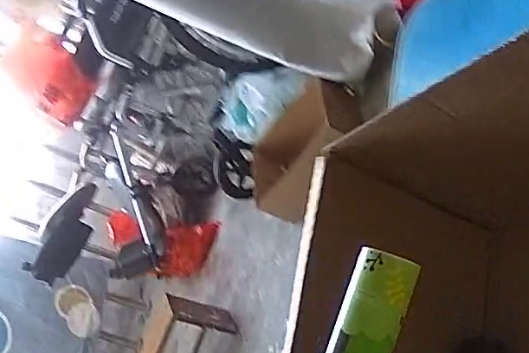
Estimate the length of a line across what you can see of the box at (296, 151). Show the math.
Real size ≈ 34.7 cm
Opposite edges: (262, 209), (336, 84)
Size in the image = sqrt((336 - 262)^2 + (209 - 84)^2) = 145 px
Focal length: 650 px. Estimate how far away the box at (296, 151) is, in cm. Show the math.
Distance from the camera = focal length * real size / size in the image = 650 * 34.7 / 145 = 155.6 cm
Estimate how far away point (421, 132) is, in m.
0.292
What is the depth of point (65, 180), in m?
2.206
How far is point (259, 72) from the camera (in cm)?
168.9
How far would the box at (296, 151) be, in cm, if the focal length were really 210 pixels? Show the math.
Distance from the camera = focal length * real size / size in the image = 210 * 34.7 / 145 = 50.3 cm
